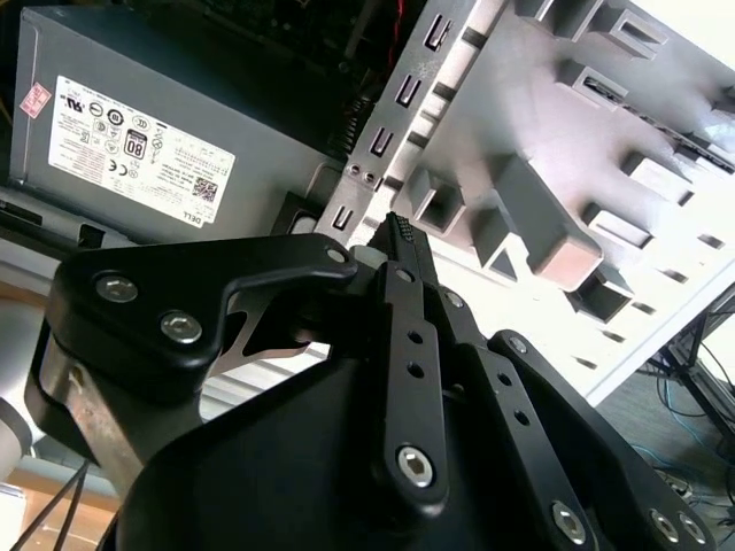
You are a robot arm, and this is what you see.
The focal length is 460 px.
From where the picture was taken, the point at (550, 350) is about 45 cm away.
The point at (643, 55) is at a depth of 29 cm.
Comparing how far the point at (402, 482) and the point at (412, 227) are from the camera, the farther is the point at (412, 227).
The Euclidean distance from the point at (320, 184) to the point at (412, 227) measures 6 cm.
